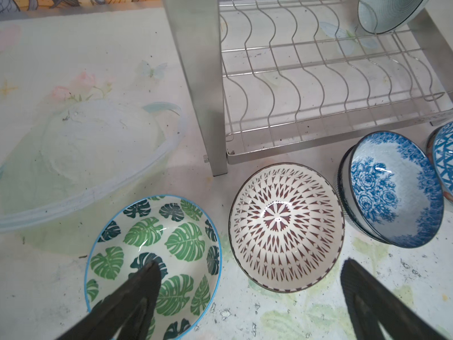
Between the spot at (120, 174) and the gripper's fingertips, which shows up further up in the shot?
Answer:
The spot at (120, 174)
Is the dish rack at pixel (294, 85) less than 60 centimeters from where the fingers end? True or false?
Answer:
True
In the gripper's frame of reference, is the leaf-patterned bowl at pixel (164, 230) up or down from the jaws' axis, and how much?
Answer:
Down 8.1 centimeters
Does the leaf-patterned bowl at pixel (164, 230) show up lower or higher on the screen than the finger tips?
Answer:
Higher
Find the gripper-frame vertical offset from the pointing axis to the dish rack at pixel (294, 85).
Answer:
Up 5.5 centimeters
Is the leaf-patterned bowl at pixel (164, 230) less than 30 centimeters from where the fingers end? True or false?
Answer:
True
